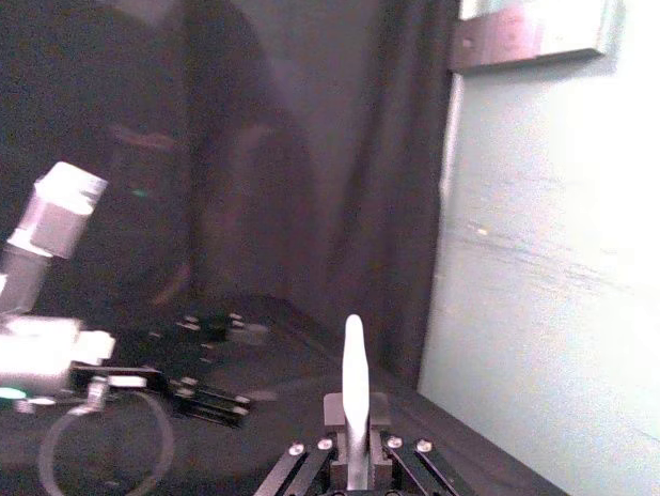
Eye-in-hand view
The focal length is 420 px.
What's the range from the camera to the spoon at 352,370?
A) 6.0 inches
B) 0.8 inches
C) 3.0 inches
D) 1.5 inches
A) 6.0 inches
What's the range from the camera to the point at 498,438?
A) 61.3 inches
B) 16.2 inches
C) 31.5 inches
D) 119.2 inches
C) 31.5 inches
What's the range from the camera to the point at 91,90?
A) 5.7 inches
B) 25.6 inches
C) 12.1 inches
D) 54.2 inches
B) 25.6 inches
